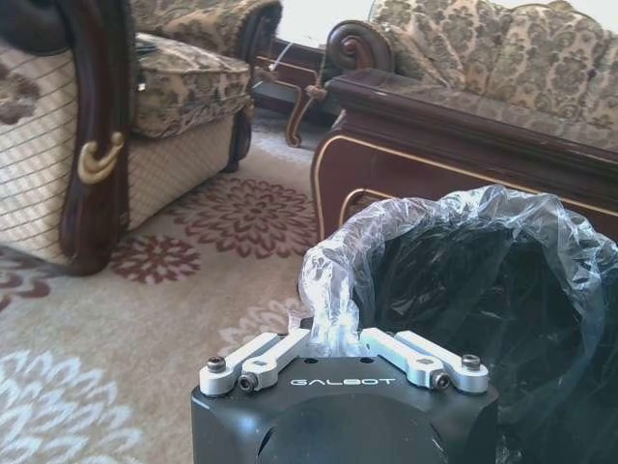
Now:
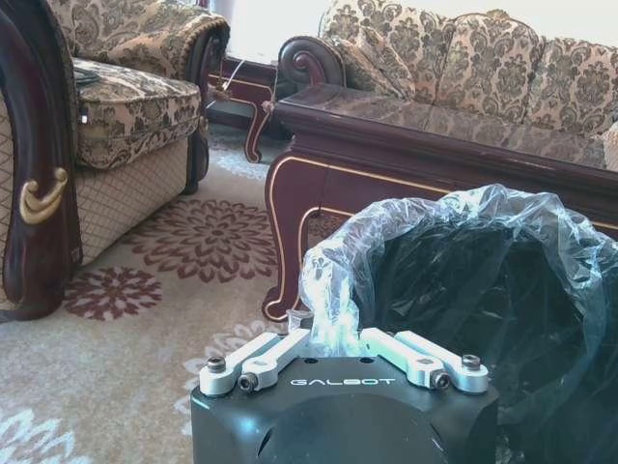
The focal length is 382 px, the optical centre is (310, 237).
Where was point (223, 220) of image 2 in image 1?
[261, 200]
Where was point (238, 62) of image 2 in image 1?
[286, 44]
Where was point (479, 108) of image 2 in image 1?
[530, 105]
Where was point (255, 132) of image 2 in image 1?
[297, 117]
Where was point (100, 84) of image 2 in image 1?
[158, 54]
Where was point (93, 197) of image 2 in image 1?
[143, 165]
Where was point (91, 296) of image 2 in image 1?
[135, 260]
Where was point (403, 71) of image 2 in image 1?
[453, 61]
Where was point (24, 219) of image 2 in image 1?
[82, 179]
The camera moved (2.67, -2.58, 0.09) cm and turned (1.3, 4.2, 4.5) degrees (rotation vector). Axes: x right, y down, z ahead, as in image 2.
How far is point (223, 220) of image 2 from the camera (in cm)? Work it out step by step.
In image 1: (261, 200)
Lens distortion: small
With the camera's turn undone = (261, 200) rotated by (-1.3, -4.2, -4.5) degrees = (230, 213)
Shift in x = 230 - 223 = 7 px, too small to triangulate
Depth ~ 135.1 cm
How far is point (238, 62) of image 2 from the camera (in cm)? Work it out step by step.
In image 1: (286, 44)
Lens distortion: small
With the camera's turn undone = (286, 44) rotated by (-1.3, -4.2, -4.5) degrees = (243, 57)
Shift in x = 243 - 238 = 5 px, too small to triangulate
Depth ~ 179.5 cm
